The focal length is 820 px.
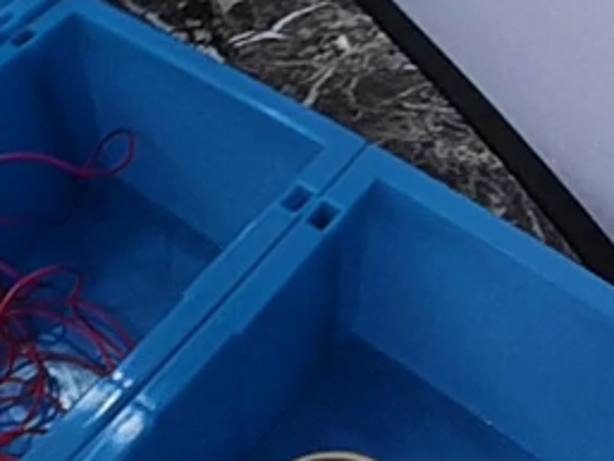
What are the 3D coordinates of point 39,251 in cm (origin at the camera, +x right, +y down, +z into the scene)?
(-13.2, 1.1, 38.9)

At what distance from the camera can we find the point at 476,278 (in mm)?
286

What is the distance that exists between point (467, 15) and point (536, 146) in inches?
3.47

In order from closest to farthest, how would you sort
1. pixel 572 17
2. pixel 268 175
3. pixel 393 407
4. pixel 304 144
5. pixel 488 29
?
pixel 304 144 < pixel 268 175 < pixel 393 407 < pixel 572 17 < pixel 488 29

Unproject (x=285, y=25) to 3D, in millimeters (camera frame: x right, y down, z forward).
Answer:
(-12, -126, 494)

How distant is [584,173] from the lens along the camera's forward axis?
431 mm

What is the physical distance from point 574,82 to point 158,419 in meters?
0.287

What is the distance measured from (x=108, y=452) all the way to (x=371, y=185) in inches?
4.97

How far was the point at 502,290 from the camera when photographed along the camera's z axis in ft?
0.925

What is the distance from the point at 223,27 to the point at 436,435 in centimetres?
28.0

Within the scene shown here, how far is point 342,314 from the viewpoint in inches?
13.39

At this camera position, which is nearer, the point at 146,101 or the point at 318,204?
the point at 318,204

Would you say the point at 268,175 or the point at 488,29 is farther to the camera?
the point at 488,29

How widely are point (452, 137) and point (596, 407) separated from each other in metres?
0.197

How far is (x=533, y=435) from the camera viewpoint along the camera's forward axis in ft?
1.083

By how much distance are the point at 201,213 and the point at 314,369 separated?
0.304 ft

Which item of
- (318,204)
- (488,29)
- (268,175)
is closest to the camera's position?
(318,204)

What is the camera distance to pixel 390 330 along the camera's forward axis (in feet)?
1.136

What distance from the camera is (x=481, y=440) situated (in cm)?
34.3

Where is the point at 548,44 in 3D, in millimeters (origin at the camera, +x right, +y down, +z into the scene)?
(130, -97, 416)

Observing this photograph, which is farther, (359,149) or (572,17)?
(572,17)

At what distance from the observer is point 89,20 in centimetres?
32.9

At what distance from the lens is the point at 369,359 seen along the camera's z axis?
14.24 inches
